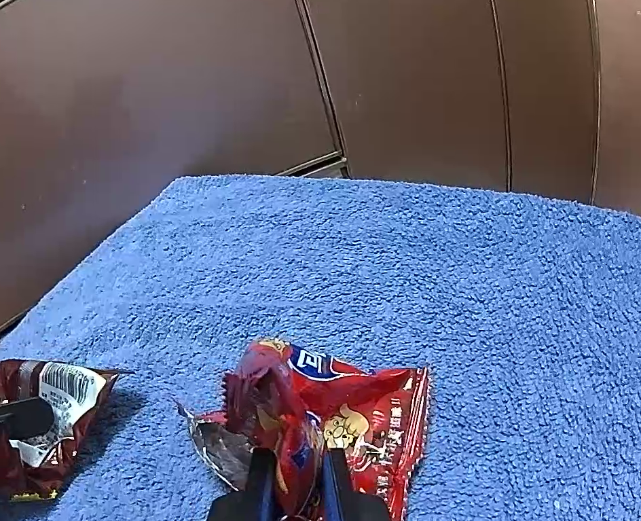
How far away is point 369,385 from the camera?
0.129 meters

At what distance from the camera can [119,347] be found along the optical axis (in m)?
0.215

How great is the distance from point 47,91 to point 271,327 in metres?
0.323

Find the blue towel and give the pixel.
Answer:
(542,304)

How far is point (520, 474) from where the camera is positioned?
4.37 inches

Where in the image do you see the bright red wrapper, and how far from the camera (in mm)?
[345, 426], 123 mm

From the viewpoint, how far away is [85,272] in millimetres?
313

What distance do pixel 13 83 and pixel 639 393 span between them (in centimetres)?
48.6

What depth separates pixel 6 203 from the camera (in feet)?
1.071

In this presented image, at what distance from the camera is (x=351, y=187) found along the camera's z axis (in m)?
0.296

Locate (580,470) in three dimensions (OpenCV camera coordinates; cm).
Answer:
(8.8, 6.3, 10.5)

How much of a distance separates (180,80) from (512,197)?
31.4 centimetres

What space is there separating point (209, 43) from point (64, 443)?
0.369 metres

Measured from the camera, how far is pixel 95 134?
35.1 centimetres

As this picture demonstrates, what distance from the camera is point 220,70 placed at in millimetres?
385

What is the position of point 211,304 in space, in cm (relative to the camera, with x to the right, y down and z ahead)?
(-6.0, 2.3, 22.5)

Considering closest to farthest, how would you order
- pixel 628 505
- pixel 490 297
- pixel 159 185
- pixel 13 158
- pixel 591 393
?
pixel 628 505, pixel 591 393, pixel 490 297, pixel 13 158, pixel 159 185

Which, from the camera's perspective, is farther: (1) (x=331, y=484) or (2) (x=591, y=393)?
(2) (x=591, y=393)

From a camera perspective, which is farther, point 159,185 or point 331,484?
point 159,185
